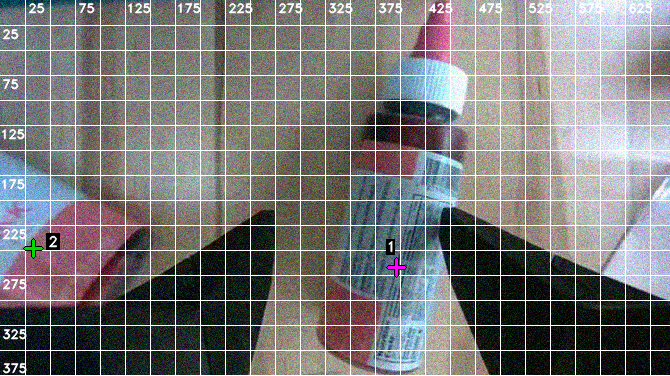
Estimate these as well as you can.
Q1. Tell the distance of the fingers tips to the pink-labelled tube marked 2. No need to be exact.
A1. 9 cm

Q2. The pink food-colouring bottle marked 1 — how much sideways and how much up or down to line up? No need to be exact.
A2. right: 1 cm and down: 1 cm

